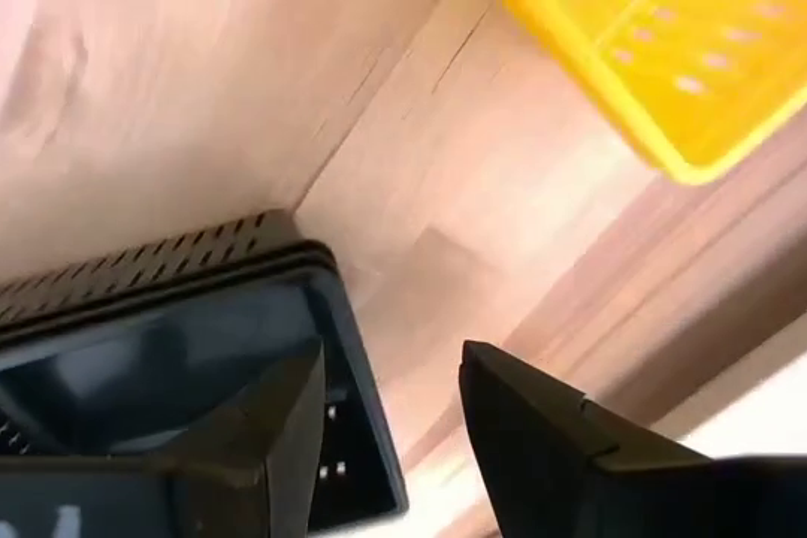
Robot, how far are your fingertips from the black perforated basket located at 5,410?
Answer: approx. 17.7 centimetres
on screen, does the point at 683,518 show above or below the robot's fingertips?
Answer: below
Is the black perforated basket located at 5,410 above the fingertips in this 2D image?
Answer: no
